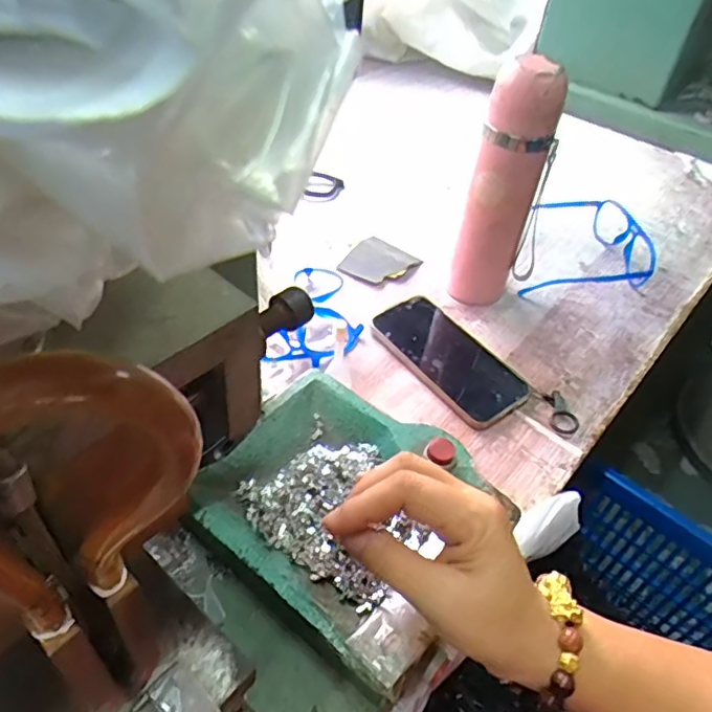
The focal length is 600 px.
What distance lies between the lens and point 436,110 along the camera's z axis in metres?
1.15

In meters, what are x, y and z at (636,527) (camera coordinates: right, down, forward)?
(0.434, 0.265, 0.927)

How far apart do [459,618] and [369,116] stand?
3.927 feet

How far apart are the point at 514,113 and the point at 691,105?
59.8cm

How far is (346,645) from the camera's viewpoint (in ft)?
1.07

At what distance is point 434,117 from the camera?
116.4cm

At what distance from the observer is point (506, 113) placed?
51.3cm

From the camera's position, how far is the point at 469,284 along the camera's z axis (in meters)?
0.64

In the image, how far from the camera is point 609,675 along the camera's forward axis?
0.30 meters

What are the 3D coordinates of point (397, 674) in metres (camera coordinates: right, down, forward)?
(0.022, 0.169, 0.317)

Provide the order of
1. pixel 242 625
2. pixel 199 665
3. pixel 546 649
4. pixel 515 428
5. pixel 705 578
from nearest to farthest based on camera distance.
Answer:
pixel 199 665
pixel 546 649
pixel 242 625
pixel 515 428
pixel 705 578

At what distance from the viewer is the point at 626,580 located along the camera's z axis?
102.5cm

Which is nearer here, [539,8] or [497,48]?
[539,8]

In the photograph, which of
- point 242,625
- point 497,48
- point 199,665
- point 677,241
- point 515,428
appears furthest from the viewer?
point 497,48

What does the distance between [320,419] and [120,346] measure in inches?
12.68

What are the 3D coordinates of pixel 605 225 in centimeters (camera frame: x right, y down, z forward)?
(32.6, -17.0, 78.2)

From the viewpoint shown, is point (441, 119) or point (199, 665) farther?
point (441, 119)

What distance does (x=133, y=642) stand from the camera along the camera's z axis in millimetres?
215

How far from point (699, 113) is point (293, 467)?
87.5cm

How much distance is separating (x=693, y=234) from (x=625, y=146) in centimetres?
30.2

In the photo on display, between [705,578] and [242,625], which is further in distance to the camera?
[705,578]

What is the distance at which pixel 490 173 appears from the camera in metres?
0.54

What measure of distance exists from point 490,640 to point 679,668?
10.5cm
